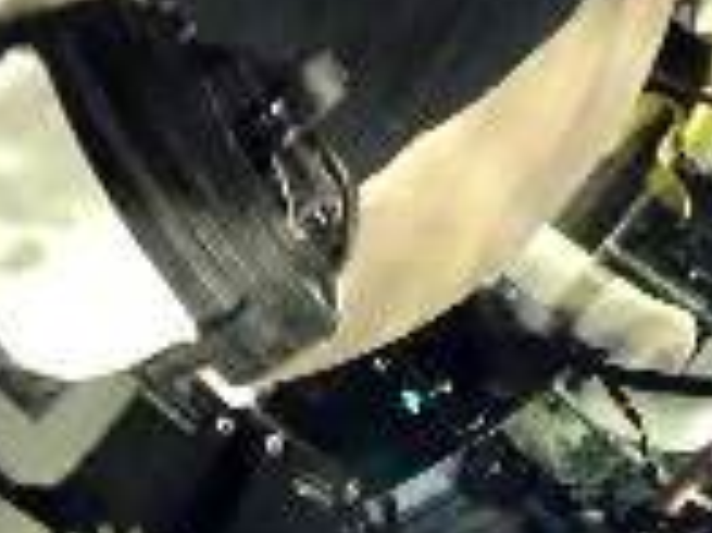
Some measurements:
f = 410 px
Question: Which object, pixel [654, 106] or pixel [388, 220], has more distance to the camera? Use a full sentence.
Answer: Of pixel [654, 106] and pixel [388, 220], the one with the larger depth is pixel [654, 106].

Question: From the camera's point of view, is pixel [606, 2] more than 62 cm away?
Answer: No.

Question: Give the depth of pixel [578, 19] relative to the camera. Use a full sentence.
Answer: In this image, the depth of pixel [578, 19] is roughly 27.9 cm.

